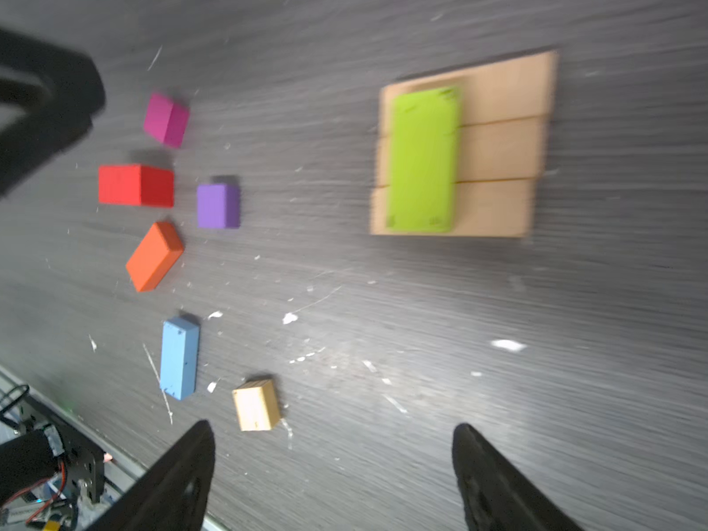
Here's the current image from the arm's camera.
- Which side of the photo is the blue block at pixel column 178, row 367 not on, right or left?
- right
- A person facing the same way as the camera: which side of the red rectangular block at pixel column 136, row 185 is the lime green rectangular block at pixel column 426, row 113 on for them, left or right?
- right
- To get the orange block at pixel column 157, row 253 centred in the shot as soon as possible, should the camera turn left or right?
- left
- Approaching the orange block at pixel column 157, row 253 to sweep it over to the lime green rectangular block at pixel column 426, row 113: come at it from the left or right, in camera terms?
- left
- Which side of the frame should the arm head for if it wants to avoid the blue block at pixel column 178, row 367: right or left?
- right
